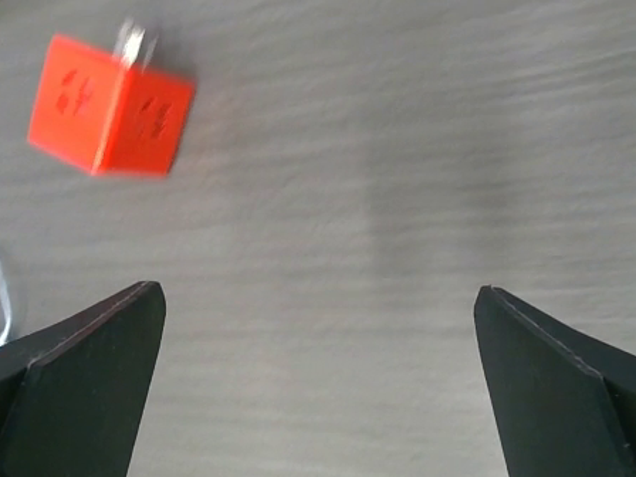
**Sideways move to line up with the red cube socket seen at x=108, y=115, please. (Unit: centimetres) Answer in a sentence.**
Centering the tool tip on the red cube socket seen at x=108, y=115 calls for a sideways translation of 11 centimetres to the left.

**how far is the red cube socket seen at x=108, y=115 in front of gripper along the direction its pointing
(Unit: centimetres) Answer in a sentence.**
The forward offset of the red cube socket seen at x=108, y=115 from the gripper's fingertips along the gripper's pointing direction is 15 centimetres.

